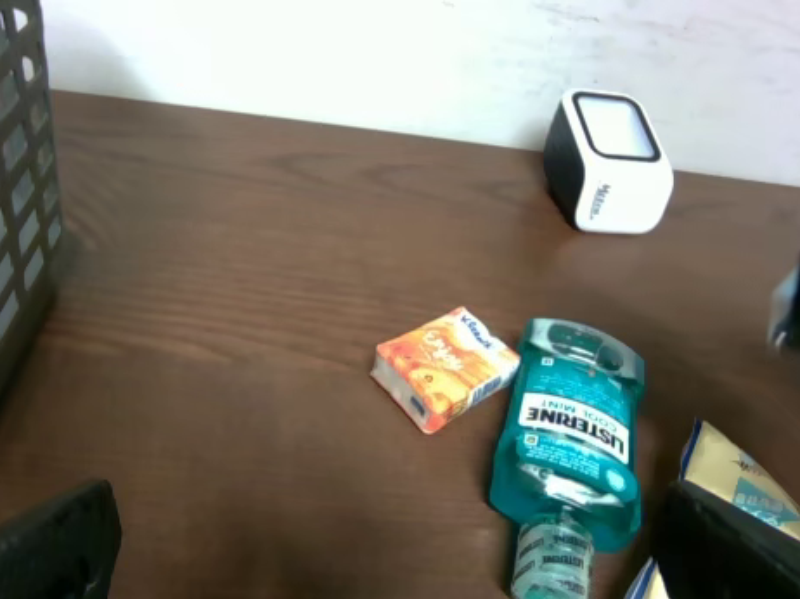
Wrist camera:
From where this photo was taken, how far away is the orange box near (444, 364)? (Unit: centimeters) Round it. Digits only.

31

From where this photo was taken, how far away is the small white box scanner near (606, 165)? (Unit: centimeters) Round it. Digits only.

47

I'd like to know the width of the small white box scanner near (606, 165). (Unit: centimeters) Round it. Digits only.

11

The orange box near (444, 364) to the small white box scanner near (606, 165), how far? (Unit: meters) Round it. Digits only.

0.27

